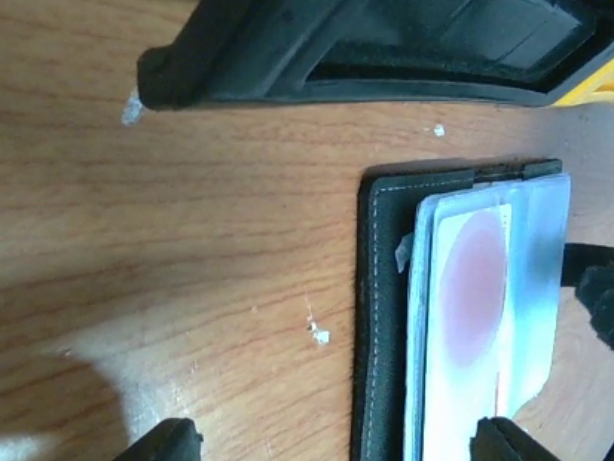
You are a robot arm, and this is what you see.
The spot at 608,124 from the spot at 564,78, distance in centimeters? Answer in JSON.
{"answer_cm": 23.8}
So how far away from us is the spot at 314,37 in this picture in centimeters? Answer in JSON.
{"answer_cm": 6.0}
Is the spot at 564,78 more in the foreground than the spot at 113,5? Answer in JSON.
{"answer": false}
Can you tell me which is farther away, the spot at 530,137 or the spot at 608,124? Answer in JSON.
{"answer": "spot at 608,124"}
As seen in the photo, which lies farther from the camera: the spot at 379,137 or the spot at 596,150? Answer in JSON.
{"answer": "spot at 596,150"}
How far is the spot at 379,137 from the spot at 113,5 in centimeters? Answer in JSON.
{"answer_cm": 7.7}
